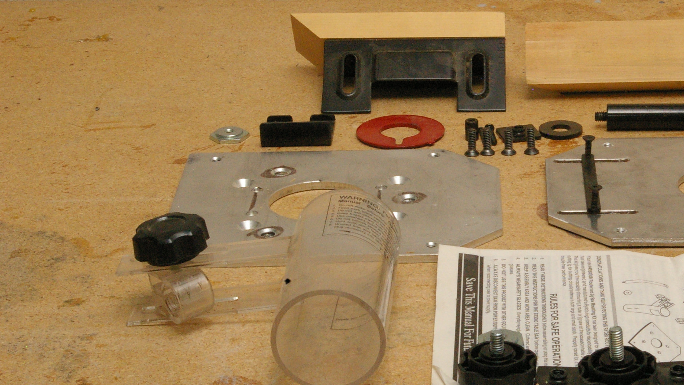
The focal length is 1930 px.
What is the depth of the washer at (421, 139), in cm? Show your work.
Edges: (355, 133), (444, 130)
True size ≈ 6.9 cm
Size in the image = √((444 - 355)² + (133 - 130)²) = 89 px
Depth = focal length · true size / size in the image = 1930 · 6.9 / 89 = 149.6 cm
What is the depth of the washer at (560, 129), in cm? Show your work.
Edges: (538, 129), (582, 129)
True size ≈ 3.4 cm
Size in the image = 582 - 538 = 44 px
Depth = focal length · true size / size in the image = 1930 · 3.4 / 44 = 149.1 cm
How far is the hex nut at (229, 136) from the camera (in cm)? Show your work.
Edges: (209, 135), (249, 135)
True size ≈ 3.0 cm
Size in the image = 249 - 209 = 40 px
Depth = focal length · true size / size in the image = 1930 · 3.0 / 40 = 144.8 cm
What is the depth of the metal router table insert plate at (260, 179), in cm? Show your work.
Edges: (170, 208), (499, 202)
True size ≈ 23.1 cm
Size in the image = √((499 - 170)² + (208 - 202)²) = 329 px
Depth = focal length · true size / size in the image = 1930 · 23.1 / 329 = 135.5 cm
